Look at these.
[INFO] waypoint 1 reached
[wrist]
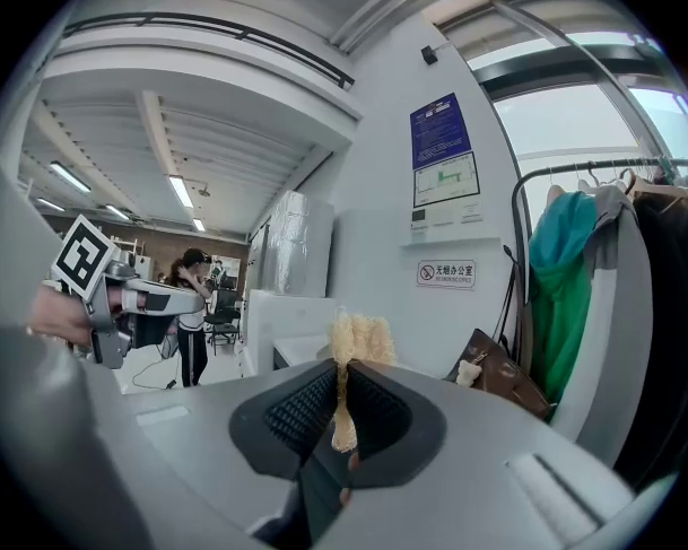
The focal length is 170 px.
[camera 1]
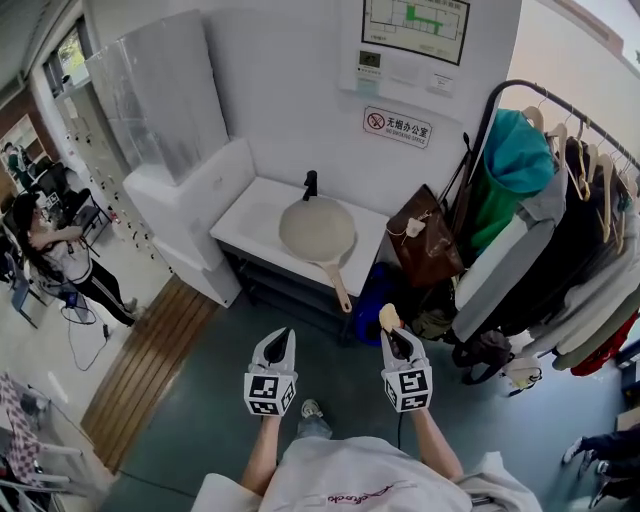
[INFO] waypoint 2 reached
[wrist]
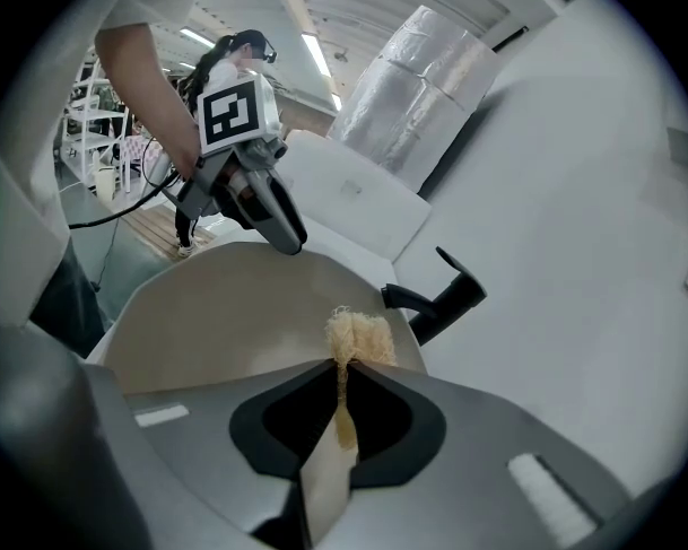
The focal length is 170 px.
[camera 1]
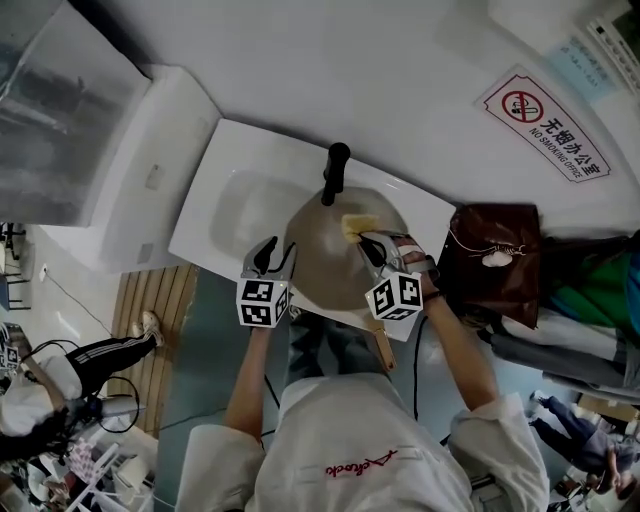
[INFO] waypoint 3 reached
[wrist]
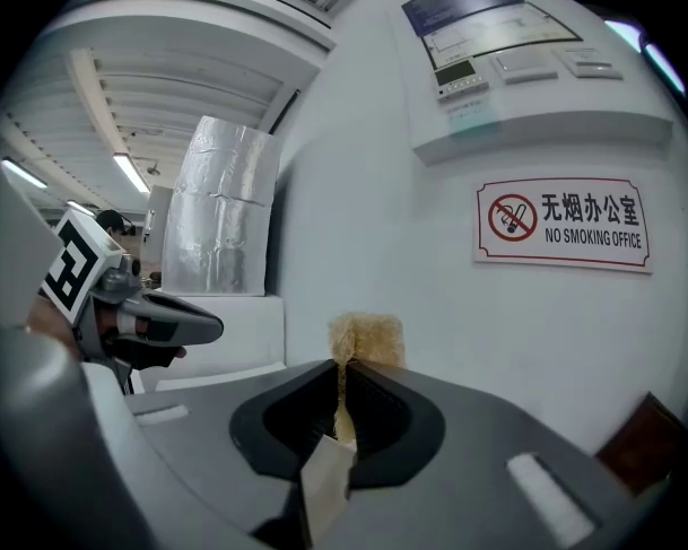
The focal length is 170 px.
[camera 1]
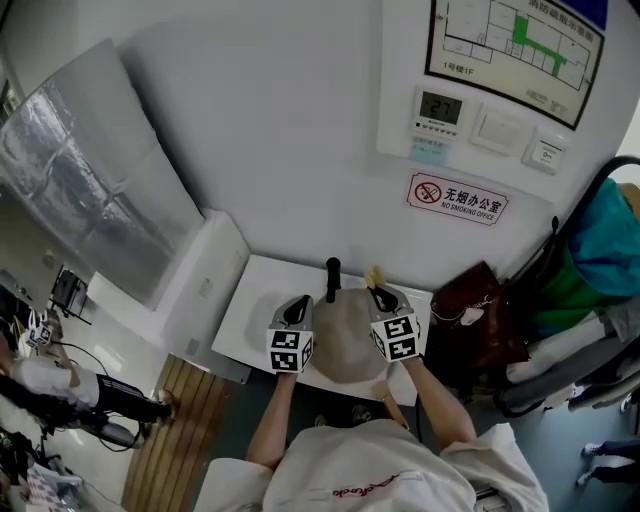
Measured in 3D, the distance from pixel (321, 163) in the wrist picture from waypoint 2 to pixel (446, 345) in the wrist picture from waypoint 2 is 567 mm.
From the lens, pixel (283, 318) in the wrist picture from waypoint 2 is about 217 mm away.
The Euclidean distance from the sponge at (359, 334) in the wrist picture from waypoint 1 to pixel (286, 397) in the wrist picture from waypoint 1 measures 64 mm.
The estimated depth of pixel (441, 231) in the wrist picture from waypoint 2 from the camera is 427 mm.
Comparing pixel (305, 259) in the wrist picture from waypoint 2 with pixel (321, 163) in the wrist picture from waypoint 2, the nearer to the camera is pixel (305, 259) in the wrist picture from waypoint 2.
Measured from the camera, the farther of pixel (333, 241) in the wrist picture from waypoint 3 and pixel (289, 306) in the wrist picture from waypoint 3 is pixel (289, 306) in the wrist picture from waypoint 3.
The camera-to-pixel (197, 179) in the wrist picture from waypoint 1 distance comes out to 2150 mm.
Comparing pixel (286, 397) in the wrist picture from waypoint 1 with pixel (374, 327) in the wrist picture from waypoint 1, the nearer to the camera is pixel (286, 397) in the wrist picture from waypoint 1.
